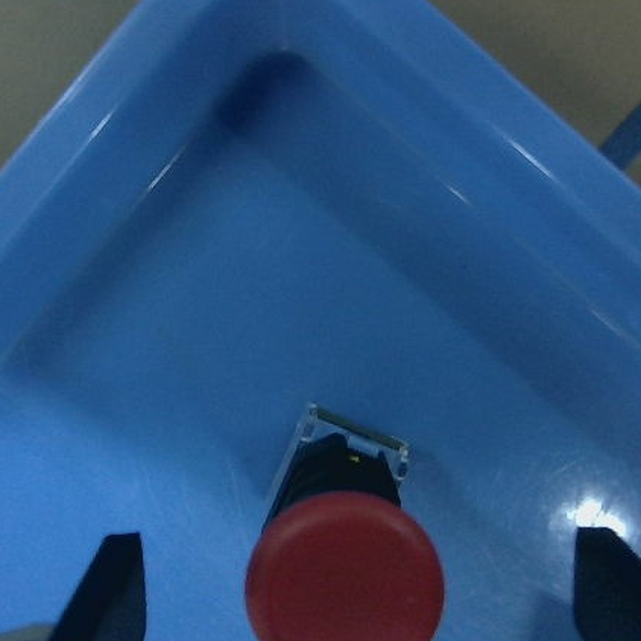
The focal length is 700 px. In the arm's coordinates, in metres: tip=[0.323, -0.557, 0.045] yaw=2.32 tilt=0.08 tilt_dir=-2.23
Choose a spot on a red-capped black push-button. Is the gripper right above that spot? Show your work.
Red-capped black push-button: at (345, 576)
Where the gripper would land: (353, 545)
Error right in the picture ≈ -0.003 m
Error up in the picture ≈ 0.003 m
Picture right, in the arm's axes = (cos(yaw), sin(yaw)) = (cos(2.32), sin(2.32)) = (-0.681, 0.732)
Picture up, in the arm's axes = (-sin(yaw), cos(yaw)) = (-0.732, -0.681)
Move = error right × picture right + error up × picture up = -0.003 × (-0.681, 0.732) + 0.003 × (-0.732, -0.681) = (0.000, -0.004) m
Target = tip + move = (0.323, -0.557) + (0.000, -0.004) = (0.323, -0.561) m
Distance to move = √(0.000² + (-0.004)²) = 0.004 m
Lined up (within 0.02 m)? 0.004 < 0.02, so yes
